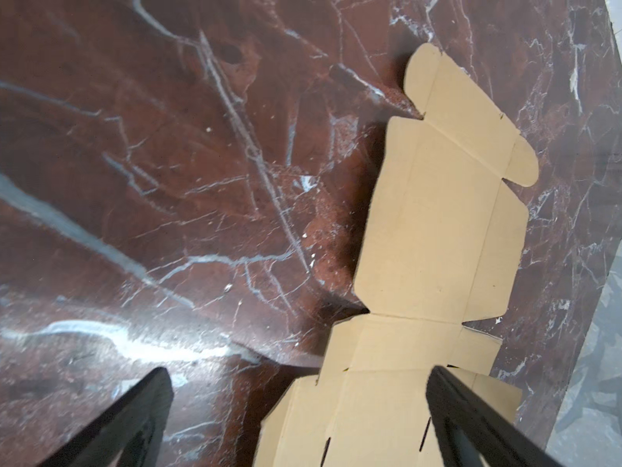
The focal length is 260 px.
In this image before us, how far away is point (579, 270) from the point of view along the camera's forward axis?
0.47 metres

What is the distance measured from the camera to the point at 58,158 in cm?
10.7

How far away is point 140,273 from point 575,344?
2.491 ft

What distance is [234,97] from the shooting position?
139 mm

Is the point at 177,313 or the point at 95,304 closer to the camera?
the point at 95,304

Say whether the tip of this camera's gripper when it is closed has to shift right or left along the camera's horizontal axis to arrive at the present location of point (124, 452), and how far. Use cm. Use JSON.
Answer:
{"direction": "left", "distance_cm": 5.1}

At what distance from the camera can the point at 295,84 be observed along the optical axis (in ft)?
0.51

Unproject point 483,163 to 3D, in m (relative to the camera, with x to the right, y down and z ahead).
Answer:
(0.169, -0.064, 0.265)

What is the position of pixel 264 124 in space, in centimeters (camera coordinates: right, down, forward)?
(-2.7, -5.9, 15.0)

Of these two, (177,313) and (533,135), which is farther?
(533,135)

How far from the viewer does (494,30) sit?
0.24m

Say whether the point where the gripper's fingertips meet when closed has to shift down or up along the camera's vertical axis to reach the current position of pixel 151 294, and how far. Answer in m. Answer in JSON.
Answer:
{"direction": "up", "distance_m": 0.020}

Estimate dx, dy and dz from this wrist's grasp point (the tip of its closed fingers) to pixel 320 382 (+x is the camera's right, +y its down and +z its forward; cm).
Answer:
(1.2, 5.4, 10.4)

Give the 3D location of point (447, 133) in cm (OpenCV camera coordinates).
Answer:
(11.6, -8.0, 22.9)

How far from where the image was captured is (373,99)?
7.37 inches

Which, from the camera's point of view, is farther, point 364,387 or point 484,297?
point 484,297

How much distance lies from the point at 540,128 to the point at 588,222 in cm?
25.8

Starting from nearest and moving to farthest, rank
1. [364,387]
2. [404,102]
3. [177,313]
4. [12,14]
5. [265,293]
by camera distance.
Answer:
[12,14]
[177,313]
[265,293]
[404,102]
[364,387]

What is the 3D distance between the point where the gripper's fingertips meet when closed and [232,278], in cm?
7.9

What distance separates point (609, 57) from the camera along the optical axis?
37.8 centimetres

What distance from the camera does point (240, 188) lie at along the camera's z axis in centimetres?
14.9

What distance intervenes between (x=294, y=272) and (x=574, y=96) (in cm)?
42.6

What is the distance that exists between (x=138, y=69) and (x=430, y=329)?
29.3 cm

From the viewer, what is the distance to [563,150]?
0.36 metres

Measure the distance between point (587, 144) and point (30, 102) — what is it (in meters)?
0.59

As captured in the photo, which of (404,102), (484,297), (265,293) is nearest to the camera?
(265,293)
